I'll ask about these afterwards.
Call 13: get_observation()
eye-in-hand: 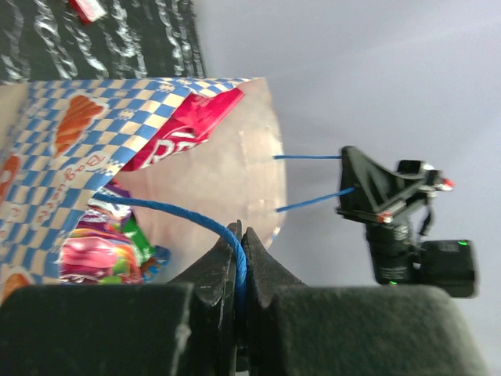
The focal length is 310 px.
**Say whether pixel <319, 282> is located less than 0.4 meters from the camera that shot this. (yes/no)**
no

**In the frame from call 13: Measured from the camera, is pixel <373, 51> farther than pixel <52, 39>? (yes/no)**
yes

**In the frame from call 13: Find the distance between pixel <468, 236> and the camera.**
roughly 0.638 meters

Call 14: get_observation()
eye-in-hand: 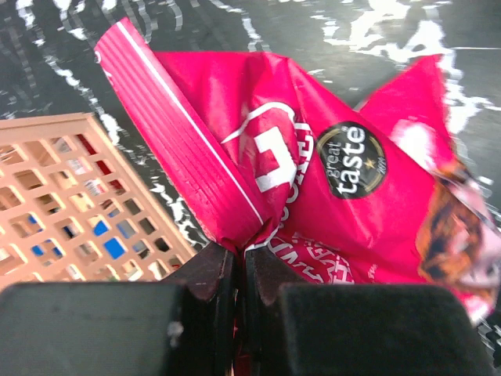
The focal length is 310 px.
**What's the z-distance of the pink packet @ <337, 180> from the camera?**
roughly 0.143 meters

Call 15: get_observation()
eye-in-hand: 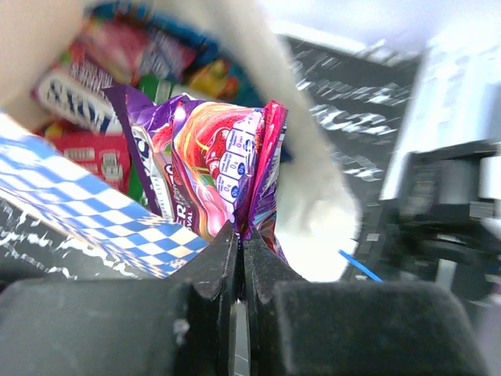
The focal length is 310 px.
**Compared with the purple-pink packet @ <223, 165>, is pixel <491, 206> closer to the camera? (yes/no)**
no

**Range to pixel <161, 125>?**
roughly 0.160 meters

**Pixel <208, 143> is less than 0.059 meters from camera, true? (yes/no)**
no

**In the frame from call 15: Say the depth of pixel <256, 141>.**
roughly 0.120 meters

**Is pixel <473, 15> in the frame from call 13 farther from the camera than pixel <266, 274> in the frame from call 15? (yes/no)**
yes

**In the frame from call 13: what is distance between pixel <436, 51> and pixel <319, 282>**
roughly 0.599 meters

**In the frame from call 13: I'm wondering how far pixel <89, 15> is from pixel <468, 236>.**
roughly 0.809 meters

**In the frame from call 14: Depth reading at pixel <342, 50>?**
roughly 0.198 meters

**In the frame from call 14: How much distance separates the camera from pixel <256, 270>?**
roughly 0.086 meters

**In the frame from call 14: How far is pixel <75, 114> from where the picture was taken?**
roughly 0.260 meters

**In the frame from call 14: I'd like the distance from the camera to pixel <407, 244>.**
roughly 0.143 meters

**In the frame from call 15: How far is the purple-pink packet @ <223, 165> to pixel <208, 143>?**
roughly 0.015 meters

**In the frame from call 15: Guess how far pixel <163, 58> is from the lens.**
roughly 0.309 meters

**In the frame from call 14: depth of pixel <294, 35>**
roughly 0.204 meters

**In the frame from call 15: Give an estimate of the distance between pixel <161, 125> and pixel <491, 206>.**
roughly 0.221 meters

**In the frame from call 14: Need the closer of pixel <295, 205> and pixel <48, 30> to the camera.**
pixel <295, 205>

